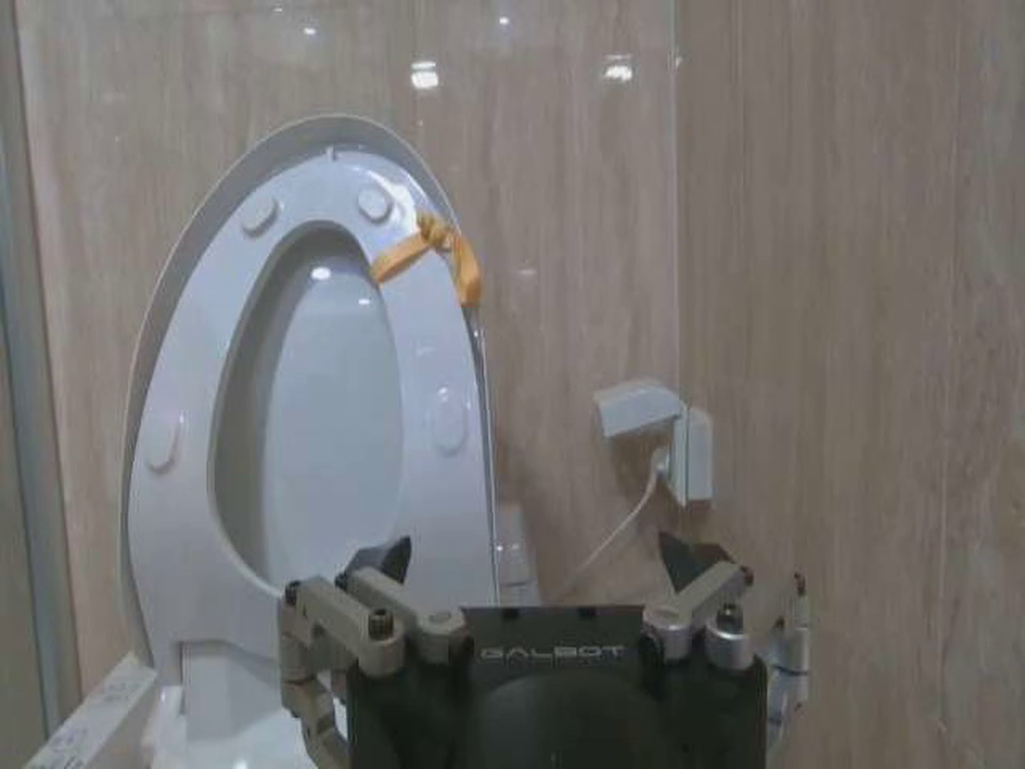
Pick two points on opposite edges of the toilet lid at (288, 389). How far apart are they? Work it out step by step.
Real span ≈ 35.2 cm
Edges: (129, 409), (480, 365)
Apparent span = √((480 − 129)² + (409 − 365)²) = 354 px
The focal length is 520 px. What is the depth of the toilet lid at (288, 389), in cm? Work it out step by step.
Distance from the camera = focal length × real span ÷ apparent span = 520 × 35.2 ÷ 354 = 51.7 cm
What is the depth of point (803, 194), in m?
0.447
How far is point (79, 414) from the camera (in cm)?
82.5
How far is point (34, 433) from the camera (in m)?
0.812
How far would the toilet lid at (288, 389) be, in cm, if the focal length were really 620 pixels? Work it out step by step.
Distance from the camera = focal length × real span ÷ apparent span = 620 × 35.2 ÷ 354 = 61.6 cm
